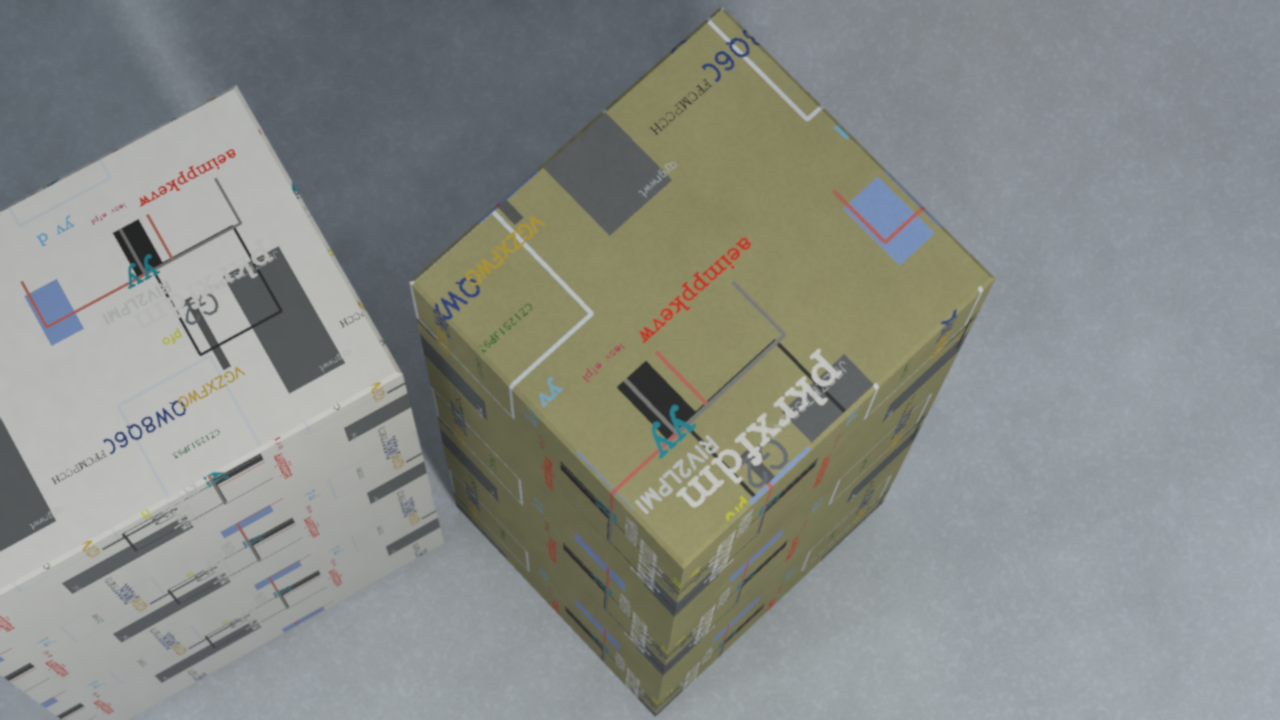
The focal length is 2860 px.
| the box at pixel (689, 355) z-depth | 49.3 cm |
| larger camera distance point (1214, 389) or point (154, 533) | point (1214, 389) |
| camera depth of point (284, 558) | 60.5 cm |
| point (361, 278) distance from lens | 69.7 cm |
